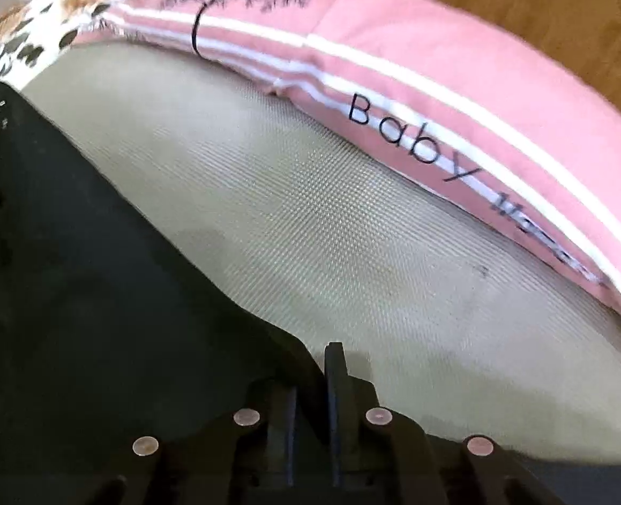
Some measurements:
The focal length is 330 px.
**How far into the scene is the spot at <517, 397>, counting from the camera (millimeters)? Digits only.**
163

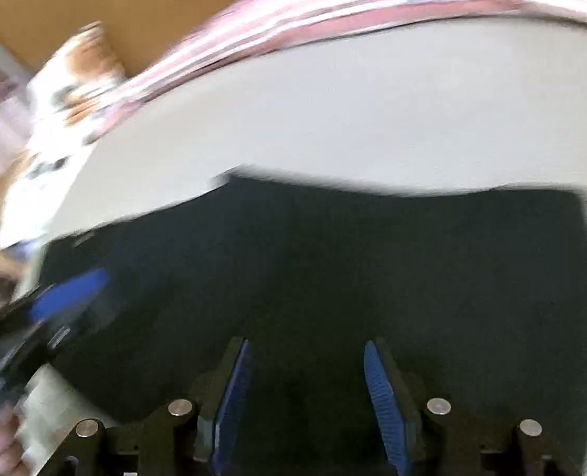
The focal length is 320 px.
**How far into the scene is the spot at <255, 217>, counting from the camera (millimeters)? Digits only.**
244

